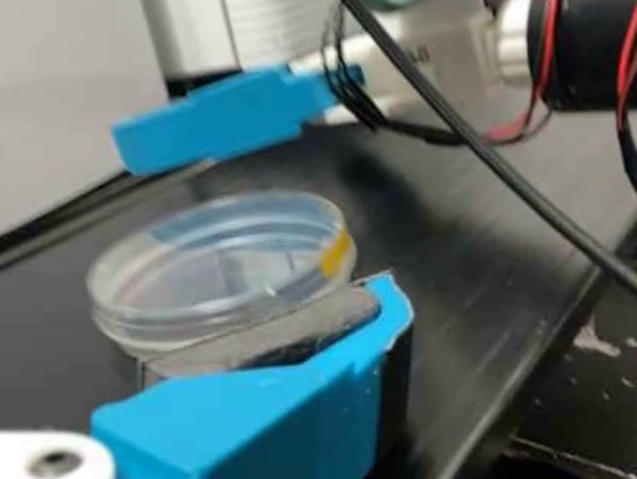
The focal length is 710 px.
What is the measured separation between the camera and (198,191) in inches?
14.27

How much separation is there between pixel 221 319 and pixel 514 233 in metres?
0.10

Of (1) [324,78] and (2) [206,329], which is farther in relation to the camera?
(1) [324,78]

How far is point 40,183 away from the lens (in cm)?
37.5

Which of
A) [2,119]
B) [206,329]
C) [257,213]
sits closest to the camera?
[206,329]

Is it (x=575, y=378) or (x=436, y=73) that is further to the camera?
(x=575, y=378)

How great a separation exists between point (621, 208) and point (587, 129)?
87 millimetres

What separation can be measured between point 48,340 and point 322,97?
13.6 centimetres

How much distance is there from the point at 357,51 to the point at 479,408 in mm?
165

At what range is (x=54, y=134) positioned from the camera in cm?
38.0

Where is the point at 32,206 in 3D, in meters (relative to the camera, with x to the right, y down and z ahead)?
(-0.151, -0.017, 0.372)

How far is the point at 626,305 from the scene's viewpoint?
0.41 metres

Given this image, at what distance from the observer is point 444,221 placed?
0.26 metres

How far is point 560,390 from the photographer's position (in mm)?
359

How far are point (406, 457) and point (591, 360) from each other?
250 millimetres

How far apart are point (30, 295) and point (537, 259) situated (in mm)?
194

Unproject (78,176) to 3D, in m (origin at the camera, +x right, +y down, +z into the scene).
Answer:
(-0.134, -0.035, 0.393)

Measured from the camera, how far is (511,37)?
0.23 metres

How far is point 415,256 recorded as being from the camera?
0.795 ft

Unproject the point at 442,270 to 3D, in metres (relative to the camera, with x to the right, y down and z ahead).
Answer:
(0.039, 0.010, 0.229)

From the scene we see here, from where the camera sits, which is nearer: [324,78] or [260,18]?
[324,78]

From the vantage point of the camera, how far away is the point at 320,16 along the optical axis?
41.3cm

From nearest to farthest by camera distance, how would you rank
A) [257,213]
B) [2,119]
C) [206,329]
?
[206,329], [257,213], [2,119]
